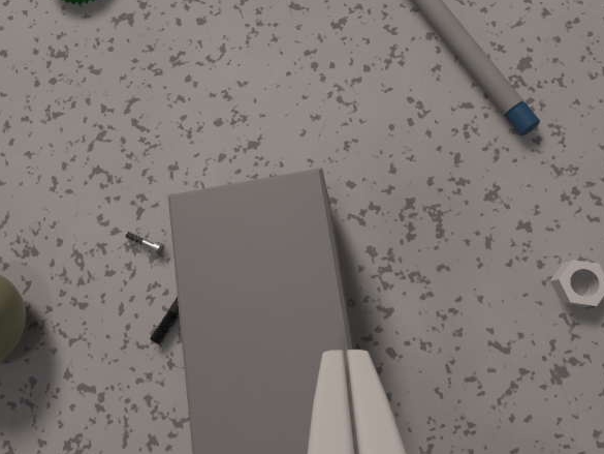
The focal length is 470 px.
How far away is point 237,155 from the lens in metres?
0.208

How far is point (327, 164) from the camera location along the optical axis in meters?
0.203

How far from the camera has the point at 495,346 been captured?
0.592ft

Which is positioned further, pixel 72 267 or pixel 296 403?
pixel 72 267

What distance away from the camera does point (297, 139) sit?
0.678 feet

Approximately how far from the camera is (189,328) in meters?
0.148

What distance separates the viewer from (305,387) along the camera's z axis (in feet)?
0.461

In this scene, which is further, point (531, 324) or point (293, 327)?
point (531, 324)

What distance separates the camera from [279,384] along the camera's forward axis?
14.1 cm

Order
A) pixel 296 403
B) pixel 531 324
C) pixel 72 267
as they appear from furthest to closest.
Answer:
1. pixel 72 267
2. pixel 531 324
3. pixel 296 403

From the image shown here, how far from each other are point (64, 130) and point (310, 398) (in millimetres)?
168

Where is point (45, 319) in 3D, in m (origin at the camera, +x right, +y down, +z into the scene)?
(-0.110, 0.040, 0.203)

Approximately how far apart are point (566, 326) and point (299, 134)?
0.133 meters

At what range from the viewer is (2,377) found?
200 mm

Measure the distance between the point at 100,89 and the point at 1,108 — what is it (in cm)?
4.9

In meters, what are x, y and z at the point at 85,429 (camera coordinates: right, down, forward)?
(-0.088, 0.083, 0.192)

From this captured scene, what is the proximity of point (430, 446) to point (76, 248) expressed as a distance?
0.168 metres
